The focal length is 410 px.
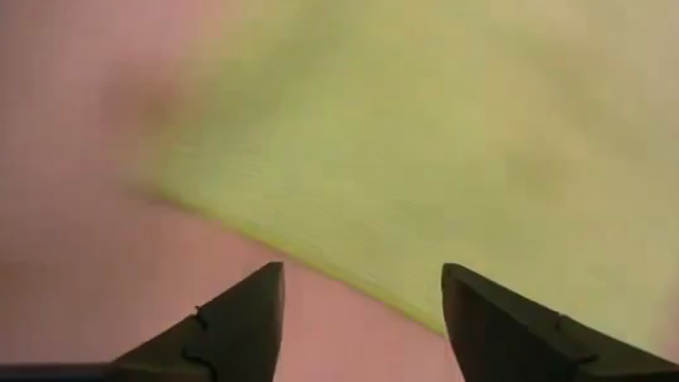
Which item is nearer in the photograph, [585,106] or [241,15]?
[241,15]

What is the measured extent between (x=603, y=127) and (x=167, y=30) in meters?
0.208

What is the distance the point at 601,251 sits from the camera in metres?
0.218

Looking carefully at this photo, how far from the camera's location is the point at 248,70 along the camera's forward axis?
0.497 feet

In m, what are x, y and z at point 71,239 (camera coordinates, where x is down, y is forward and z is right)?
(0.016, 0.134, -0.090)

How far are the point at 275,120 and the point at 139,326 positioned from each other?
90 mm

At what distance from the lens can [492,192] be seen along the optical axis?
0.627 feet

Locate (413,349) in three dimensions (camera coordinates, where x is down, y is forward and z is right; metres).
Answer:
(0.072, 0.182, 0.033)

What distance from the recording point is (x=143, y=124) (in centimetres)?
14.0

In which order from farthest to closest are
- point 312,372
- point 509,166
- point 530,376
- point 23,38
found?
point 509,166 > point 312,372 > point 23,38 > point 530,376

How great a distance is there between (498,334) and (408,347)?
116 mm

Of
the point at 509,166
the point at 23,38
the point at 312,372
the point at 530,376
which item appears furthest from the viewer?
the point at 509,166

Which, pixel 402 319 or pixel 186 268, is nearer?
pixel 186 268

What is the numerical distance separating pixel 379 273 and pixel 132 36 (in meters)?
0.129

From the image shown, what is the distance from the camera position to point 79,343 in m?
0.136

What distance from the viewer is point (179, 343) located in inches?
2.44

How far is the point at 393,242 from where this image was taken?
175 millimetres

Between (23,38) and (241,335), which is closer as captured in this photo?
(241,335)

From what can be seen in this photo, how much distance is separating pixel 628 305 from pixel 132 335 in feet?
0.820

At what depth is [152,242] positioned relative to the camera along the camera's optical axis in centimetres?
14.3

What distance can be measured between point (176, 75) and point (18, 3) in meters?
0.050

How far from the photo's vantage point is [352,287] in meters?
0.170

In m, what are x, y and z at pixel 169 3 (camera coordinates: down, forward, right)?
(-0.065, 0.141, -0.059)
